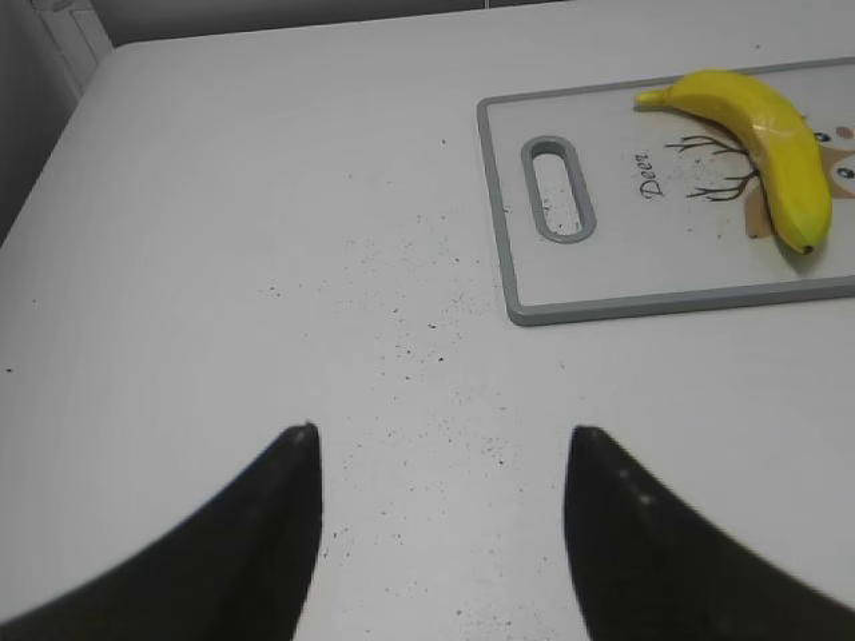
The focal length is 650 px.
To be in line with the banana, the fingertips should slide 8.7 inches to the right.
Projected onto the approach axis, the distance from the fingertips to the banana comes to 13.3 inches.
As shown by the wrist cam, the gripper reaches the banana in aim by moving up.
